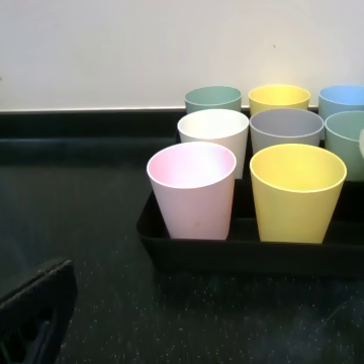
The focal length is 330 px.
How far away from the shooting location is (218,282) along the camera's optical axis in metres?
0.277

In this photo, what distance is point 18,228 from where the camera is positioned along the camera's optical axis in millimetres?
377

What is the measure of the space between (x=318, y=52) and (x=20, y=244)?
1.362 feet

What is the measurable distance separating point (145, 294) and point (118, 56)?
0.349 metres

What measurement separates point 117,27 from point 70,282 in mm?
437

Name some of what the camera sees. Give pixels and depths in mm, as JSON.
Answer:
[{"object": "tray", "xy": [302, 259], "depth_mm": 251}]

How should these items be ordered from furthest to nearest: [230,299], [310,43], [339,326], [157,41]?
[157,41], [310,43], [230,299], [339,326]

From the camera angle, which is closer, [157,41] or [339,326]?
[339,326]

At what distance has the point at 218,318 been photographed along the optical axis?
24.9 cm

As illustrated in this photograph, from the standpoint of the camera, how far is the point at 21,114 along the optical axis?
561mm

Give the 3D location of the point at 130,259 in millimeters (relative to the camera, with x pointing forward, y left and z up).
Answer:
(315, 47, -73)

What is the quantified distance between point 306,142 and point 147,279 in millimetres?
195

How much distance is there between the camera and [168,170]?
0.292m

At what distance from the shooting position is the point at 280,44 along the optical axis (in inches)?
16.16

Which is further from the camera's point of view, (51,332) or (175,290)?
(175,290)

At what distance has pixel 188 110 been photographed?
41.3 centimetres

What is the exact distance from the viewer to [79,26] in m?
0.474

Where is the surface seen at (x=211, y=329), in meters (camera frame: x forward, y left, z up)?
(0.241, -0.023, -0.109)
